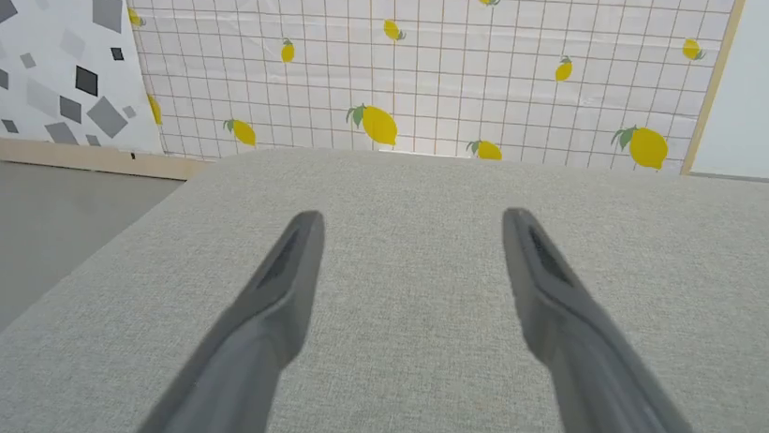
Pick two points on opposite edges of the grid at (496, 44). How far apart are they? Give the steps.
Actual size ≈ 125.7 cm
Edges: (135, 35), (719, 51)
Size in the image = √((719 − 135)² + (51 − 35)²) = 584 px
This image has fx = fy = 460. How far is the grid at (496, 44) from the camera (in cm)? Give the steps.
Depth = focal length × actual size ÷ size in the image = 460 × 125.7 ÷ 584 = 99.0 cm
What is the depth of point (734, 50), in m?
0.99
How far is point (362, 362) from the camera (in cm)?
27.6
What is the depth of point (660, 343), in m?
0.28
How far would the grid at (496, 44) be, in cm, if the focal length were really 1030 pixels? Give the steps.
Depth = focal length × actual size ÷ size in the image = 1030 × 125.7 ÷ 584 = 221.7 cm
